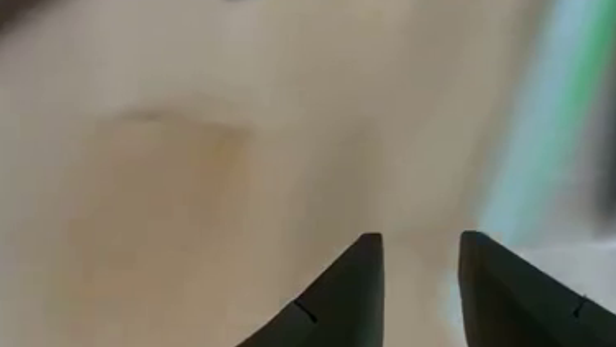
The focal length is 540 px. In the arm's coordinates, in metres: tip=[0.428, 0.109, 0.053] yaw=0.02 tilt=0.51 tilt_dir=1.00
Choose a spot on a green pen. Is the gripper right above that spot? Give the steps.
Green pen: pixel (565, 58)
Going straight down, the gripper lands at: (357, 240)
Error right in the image: about 0.078 m
Error up in the image: about 0.064 m
Image right, in the arm's axes = (cos(yaw), sin(yaw)) = (cos(0.02), sin(0.02)) = (1.000, 0.020)
Image up, in the arm's axes = (-sin(yaw), cos(yaw)) = (-0.020, 1.000)
Move = error right * image right + error up * image up = 0.078 * (1.000, 0.020) + 0.064 * (-0.020, 1.000) = (0.077, 0.066) m
Goal = tip + move = (0.428, 0.109) + (0.077, 0.066) = (0.505, 0.175) m
Distance to move = sqrt(0.077^2 + 0.066^2) = 0.101 m
Lined up (within 0.02 m)? 0.101 >= 0.02, so no
